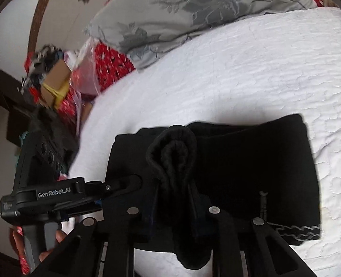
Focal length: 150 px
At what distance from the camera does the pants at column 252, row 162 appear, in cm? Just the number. 11.5
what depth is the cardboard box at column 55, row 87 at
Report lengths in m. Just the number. 0.768
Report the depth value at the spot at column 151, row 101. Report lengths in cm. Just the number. 31.7
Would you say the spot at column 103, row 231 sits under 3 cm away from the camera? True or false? false
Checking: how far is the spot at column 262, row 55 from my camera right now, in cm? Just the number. 17.7
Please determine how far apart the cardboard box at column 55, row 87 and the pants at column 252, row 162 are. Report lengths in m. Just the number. 1.162
